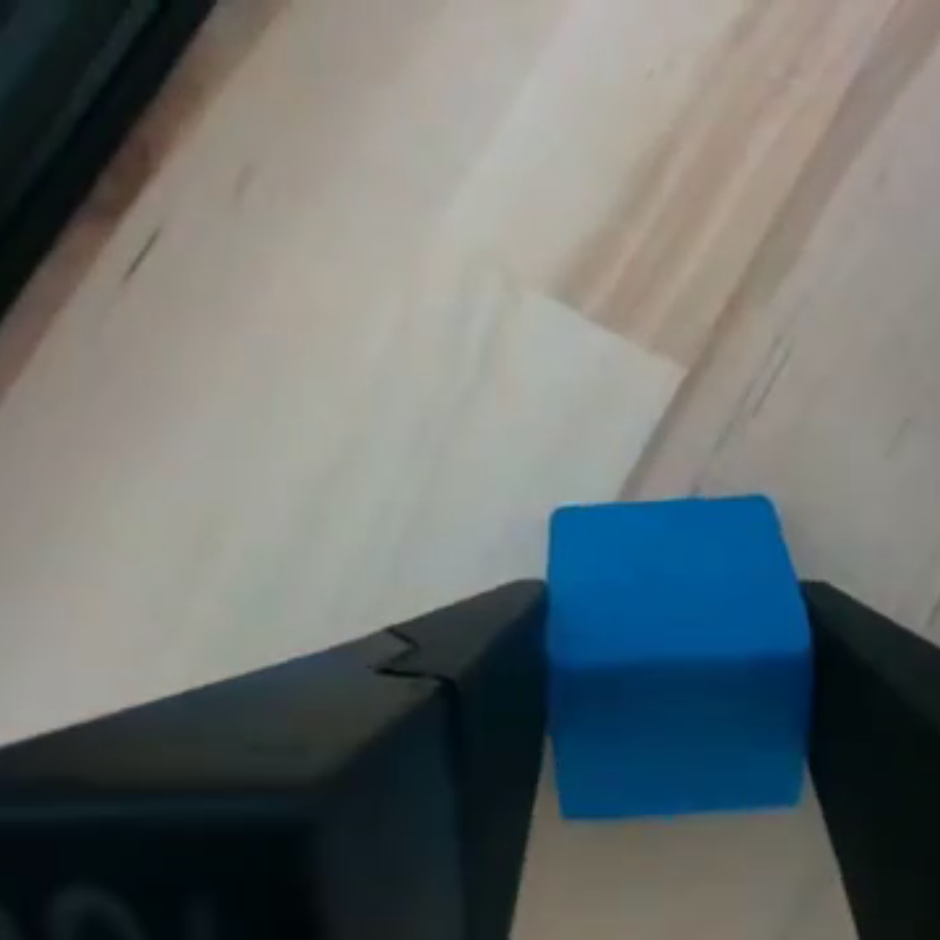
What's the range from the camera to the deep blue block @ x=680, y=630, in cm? Approximately 9.0 cm
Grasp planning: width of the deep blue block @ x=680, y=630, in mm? Approximately 27 mm
